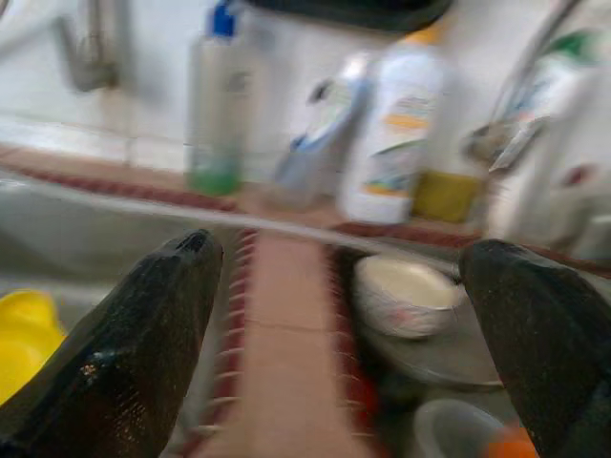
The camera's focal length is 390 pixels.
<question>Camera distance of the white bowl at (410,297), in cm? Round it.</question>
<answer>about 39 cm</answer>
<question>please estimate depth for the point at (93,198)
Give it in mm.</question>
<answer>about 423 mm</answer>
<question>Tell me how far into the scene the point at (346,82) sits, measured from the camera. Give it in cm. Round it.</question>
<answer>about 41 cm</answer>
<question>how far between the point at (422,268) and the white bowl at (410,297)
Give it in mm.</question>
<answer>about 56 mm</answer>
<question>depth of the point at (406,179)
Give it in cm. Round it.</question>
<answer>about 46 cm</answer>
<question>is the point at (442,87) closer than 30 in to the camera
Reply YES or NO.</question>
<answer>YES</answer>
